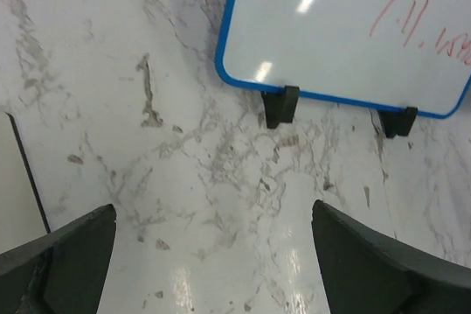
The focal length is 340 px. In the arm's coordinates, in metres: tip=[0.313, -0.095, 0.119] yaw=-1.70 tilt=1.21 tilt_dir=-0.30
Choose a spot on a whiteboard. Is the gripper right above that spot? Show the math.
Whiteboard: at (387, 34)
Where the gripper would land: (153, 236)
Offset right in the picture ≈ 0.188 m
Offset up in the picture ≈ 0.178 m
Picture right, in the arm's axes = (cos(yaw), sin(yaw)) = (cos(-1.70), sin(-1.70)) = (-0.129, -0.992)
Picture up, in the arm's axes = (-sin(yaw), cos(yaw)) = (0.992, -0.129)
Move = offset right × picture right + offset up × picture up = 0.188 × (-0.129, -0.992) + 0.178 × (0.992, -0.129) = (0.152, -0.209) m
Goal = tip + move = (0.313, -0.095) + (0.152, -0.209) = (0.465, -0.304) m
Length of the move = √(0.152² + (-0.209)²) = 0.258 m
Lined up (within 0.02 m)? 0.258 ≥ 0.02, so no
